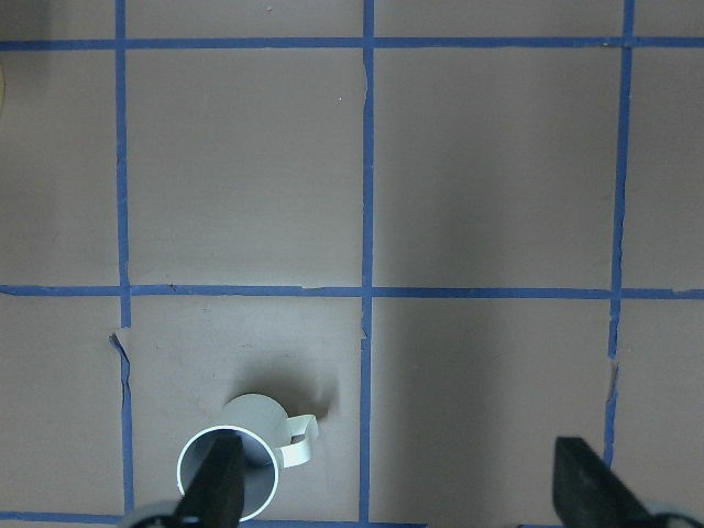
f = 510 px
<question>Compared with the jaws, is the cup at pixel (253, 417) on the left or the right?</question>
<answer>left</answer>
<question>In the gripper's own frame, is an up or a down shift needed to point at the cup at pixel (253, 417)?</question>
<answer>down</answer>
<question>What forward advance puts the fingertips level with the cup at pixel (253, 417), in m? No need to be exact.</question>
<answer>about 0.28 m</answer>
